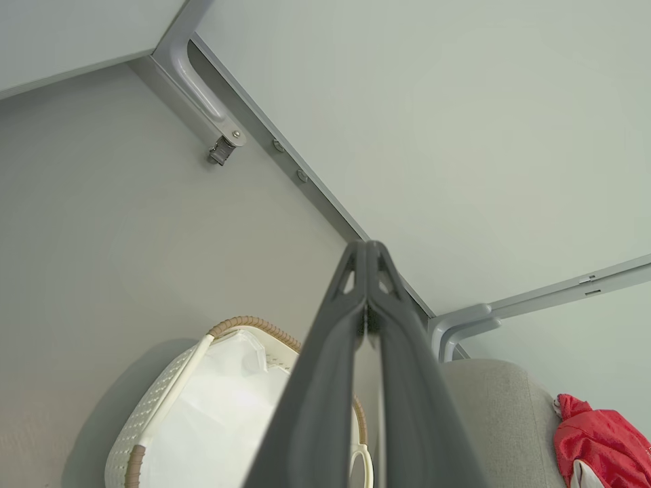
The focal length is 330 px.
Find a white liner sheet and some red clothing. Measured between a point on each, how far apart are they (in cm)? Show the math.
White liner sheet: pixel (220, 414), depth ≈ 45.4 cm
Red clothing: pixel (606, 446), depth ≈ 52.9 cm
Gap across the image ≈ 61.2 cm
Depth gap = 52.9 − 45.4 = 7.5 cm
Distance = √(gap across the image² + depth gap²) = √(61.2² + 7.5²) = 61.7 cm
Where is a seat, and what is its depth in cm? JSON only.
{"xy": [497, 421], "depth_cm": 60.9}
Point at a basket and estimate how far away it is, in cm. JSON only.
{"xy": [154, 423], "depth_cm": 31.4}
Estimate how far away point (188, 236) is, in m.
0.589
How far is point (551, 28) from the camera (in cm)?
54.3
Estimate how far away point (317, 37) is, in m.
0.640
